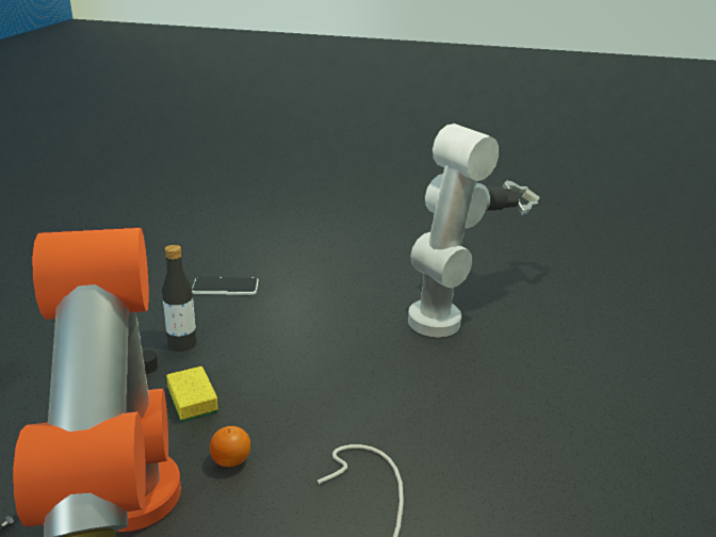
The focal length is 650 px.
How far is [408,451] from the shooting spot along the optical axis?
1167 mm

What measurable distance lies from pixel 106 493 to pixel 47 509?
5.9 cm

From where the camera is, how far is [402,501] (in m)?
1.057

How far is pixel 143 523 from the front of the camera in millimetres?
994

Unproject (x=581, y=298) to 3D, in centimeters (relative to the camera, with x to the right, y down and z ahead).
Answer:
(57.9, 7.9, 167.9)

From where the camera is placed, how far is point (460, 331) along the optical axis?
1.518 metres

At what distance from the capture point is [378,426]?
1221 mm

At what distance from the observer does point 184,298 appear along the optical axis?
1.355 m

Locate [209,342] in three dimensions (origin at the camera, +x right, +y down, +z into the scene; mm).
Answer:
(-325, 162, 1440)

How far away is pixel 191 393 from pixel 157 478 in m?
0.220

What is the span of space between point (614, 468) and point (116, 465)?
33.54 inches

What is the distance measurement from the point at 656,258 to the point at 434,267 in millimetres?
873

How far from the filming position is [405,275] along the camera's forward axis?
1752 millimetres

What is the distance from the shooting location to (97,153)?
8.216ft

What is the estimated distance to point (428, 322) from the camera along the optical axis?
1484 mm

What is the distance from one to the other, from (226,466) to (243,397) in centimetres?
19.7

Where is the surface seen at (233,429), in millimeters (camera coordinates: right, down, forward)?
(-209, 273, 1110)
